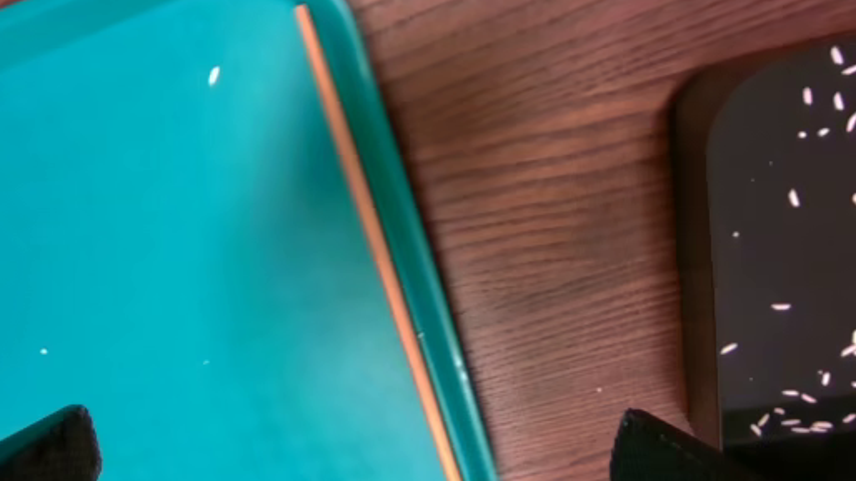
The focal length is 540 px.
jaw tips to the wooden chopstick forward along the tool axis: 5.2 inches.
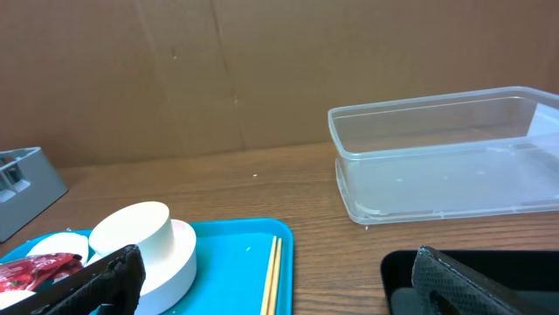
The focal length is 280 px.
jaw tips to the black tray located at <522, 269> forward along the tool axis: 4.5 inches.
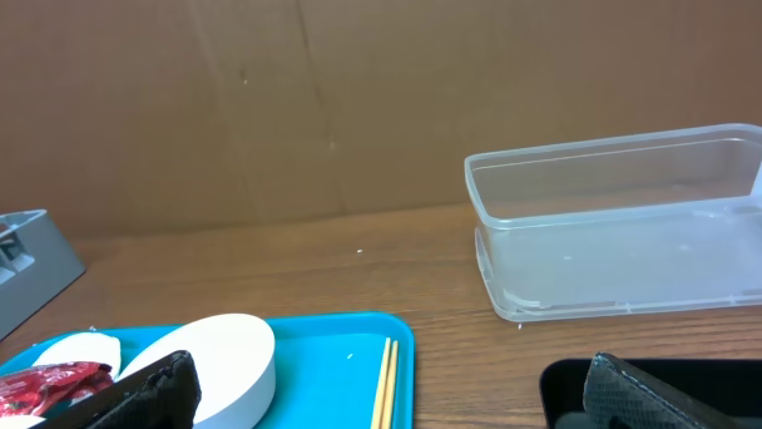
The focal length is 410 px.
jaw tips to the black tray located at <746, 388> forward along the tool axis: 4.5 inches.
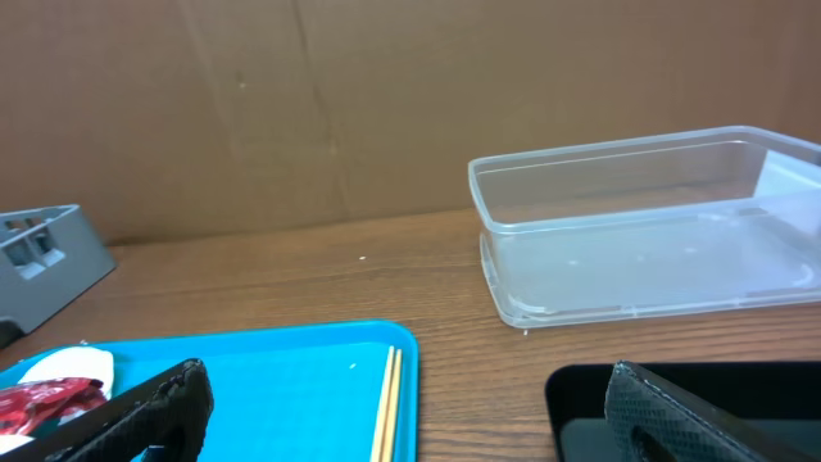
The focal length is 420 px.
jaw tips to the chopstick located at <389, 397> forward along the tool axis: 6.5 inches.
